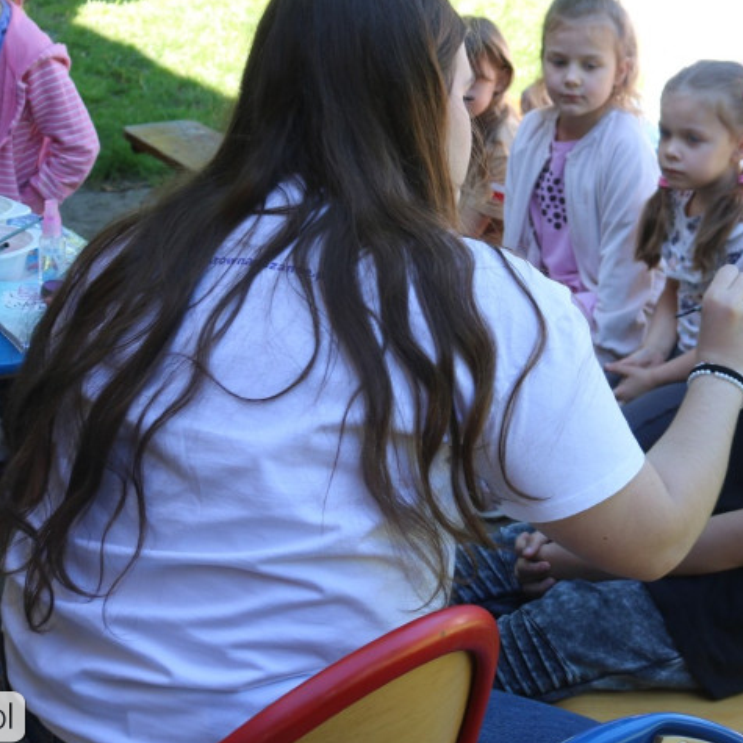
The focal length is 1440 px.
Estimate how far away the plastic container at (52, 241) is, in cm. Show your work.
Edges: (50, 199), (53, 284)
Real span ~ 13.9 cm
Span in pixels = sqrt((53 - 50)**2 + (284 - 199)**2) = 85 px
Distance from the camera = focal length * real span / span in pixels = 1440 * 13.9 / 85 = 235.5 cm
